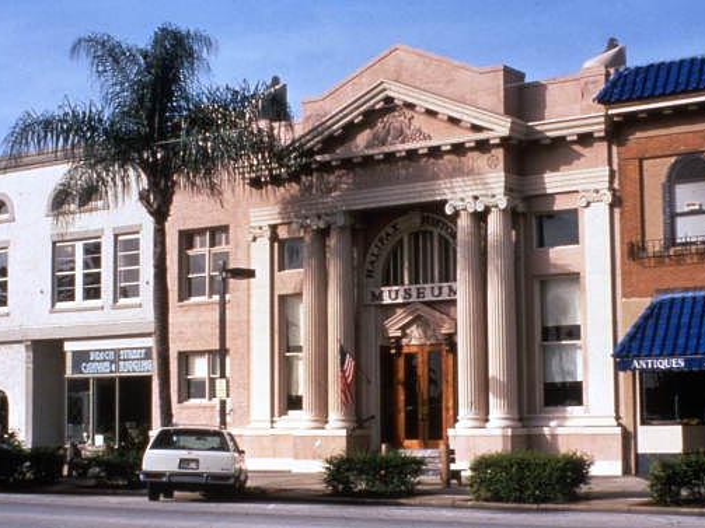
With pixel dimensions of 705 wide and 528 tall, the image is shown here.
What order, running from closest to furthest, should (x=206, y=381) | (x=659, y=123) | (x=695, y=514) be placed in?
(x=695, y=514), (x=659, y=123), (x=206, y=381)

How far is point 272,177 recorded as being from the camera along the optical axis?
115 ft

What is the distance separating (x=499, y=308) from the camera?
31854 mm

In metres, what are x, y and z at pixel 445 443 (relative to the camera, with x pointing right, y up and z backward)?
(2.00, -3.87, -30.00)

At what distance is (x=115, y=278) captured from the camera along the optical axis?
132ft

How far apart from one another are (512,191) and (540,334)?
3409 millimetres

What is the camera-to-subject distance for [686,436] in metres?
29.6

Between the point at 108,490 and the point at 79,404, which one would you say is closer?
the point at 108,490

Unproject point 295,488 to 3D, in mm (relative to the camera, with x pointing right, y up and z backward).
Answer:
(-1236, -4822, -29915)

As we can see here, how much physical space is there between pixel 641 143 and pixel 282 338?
11.0m

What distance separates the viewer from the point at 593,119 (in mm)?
31028

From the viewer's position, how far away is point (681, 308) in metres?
29.6

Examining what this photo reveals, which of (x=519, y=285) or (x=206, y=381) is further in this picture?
(x=206, y=381)

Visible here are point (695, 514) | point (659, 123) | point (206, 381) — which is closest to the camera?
point (695, 514)

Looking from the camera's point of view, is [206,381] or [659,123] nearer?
[659,123]

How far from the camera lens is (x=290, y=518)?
2212cm

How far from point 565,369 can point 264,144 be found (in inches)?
341

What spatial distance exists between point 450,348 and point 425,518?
12.3 metres

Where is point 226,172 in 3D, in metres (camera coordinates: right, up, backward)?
(-3.05, 2.20, -33.61)

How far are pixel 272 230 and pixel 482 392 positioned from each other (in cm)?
773

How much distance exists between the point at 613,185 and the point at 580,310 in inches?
116

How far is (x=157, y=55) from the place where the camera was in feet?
103

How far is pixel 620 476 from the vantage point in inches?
1199
